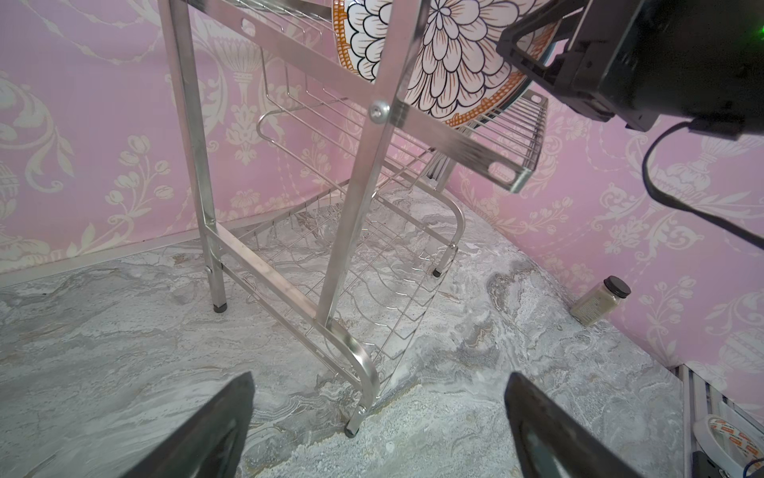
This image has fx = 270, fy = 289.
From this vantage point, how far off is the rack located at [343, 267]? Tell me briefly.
Roughly 182 mm from the viewpoint.
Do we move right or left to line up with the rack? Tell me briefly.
Left, judging by the image.
